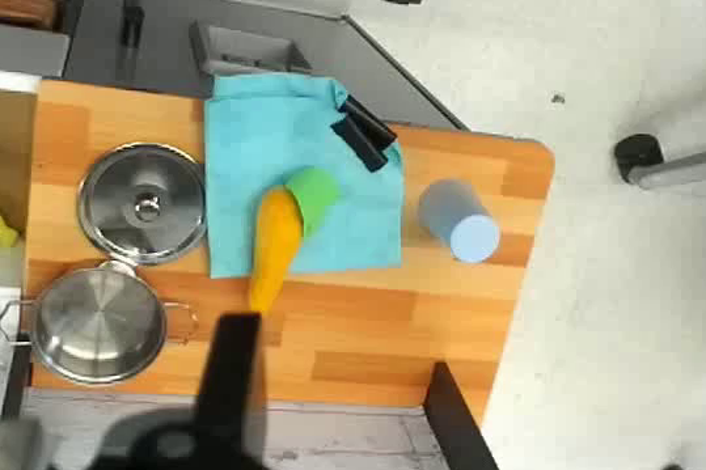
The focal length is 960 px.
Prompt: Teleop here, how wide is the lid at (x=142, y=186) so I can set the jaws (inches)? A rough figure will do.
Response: Just about 4 inches.

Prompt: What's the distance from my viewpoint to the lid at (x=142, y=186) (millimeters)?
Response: 697 millimeters or so.

